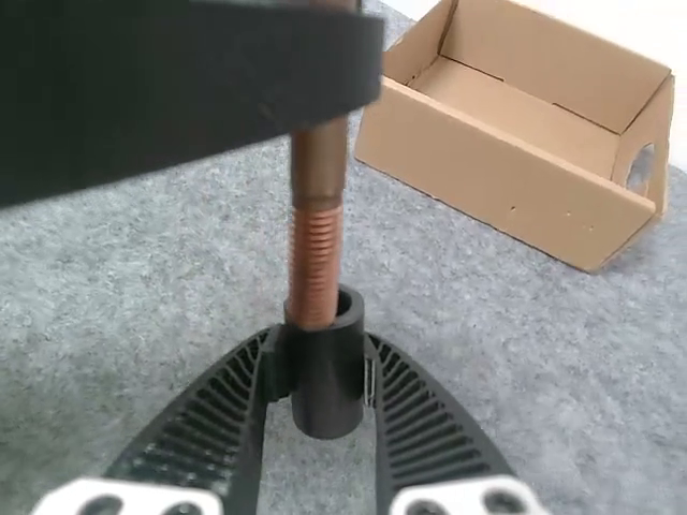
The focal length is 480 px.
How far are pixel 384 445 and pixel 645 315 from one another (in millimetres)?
295

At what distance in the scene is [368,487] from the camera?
0.737 ft

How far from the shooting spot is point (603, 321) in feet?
1.016

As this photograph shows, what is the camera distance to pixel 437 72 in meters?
0.439

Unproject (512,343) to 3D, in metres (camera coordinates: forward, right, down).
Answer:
(0.286, 0.094, 0.051)

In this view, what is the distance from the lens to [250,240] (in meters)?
0.292

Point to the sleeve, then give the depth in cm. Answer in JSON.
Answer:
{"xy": [324, 370], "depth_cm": 11.8}

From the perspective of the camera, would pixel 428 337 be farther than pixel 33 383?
Yes

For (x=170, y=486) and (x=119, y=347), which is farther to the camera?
(x=119, y=347)

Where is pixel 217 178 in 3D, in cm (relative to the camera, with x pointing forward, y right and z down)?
(31.6, -8.9, -5.2)

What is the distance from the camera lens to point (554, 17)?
40.0 centimetres

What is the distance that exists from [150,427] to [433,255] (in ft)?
0.802

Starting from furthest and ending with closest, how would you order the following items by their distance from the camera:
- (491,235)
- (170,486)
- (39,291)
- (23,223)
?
(491,235)
(23,223)
(39,291)
(170,486)

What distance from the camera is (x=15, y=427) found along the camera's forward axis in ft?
0.689

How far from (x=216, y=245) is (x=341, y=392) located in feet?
0.605

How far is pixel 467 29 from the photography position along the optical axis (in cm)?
43.2

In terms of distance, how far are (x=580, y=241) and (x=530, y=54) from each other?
0.659 feet

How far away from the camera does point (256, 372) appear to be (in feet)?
0.361
